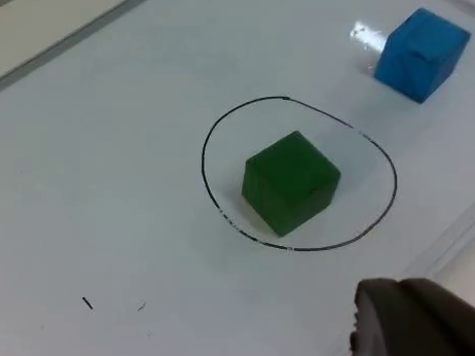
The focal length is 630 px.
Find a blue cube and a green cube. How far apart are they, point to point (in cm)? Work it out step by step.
Blue cube: at (421, 55), depth ≈ 52.2 cm
Green cube: at (291, 180), depth ≈ 45.6 cm
Difference across the image ≈ 15.6 cm
Depth difference = 52.2 − 45.6 = 6.6 cm
Straight-line distance = √(difference across the image² + depth difference²) = √(15.6² + 6.6²) = 16.9 cm
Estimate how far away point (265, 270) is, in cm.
47.2
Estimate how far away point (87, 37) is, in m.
0.636
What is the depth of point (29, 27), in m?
0.659
